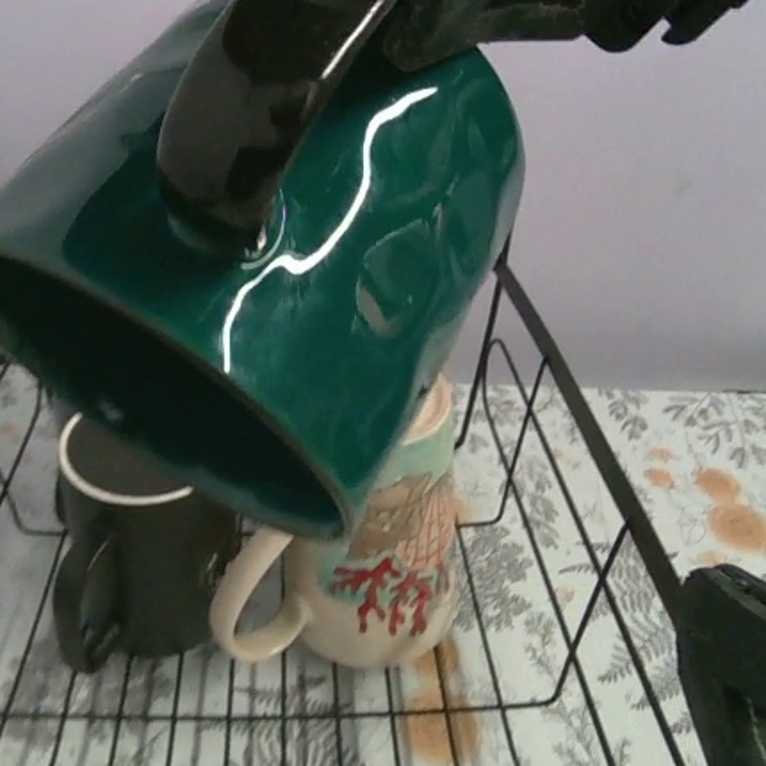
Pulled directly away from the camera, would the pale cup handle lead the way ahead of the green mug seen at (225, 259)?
yes
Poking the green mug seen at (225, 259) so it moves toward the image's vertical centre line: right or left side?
left
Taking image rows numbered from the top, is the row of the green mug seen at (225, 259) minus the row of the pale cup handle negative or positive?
negative
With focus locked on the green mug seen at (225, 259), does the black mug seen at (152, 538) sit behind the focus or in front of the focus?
behind the focus
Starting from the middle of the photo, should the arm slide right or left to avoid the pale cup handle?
right
